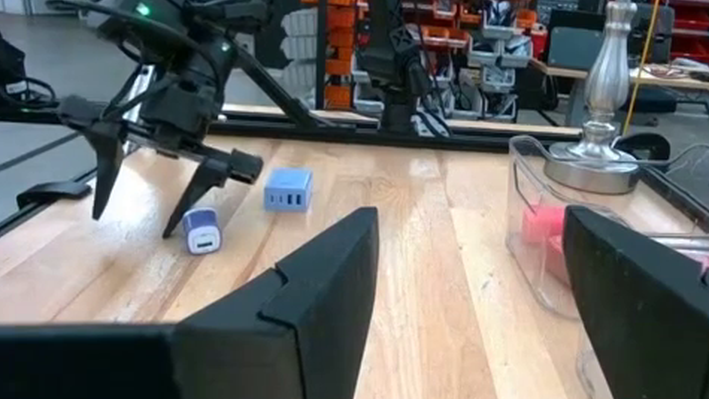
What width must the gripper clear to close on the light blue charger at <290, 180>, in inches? 1.9
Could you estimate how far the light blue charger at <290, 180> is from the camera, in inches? 20.9
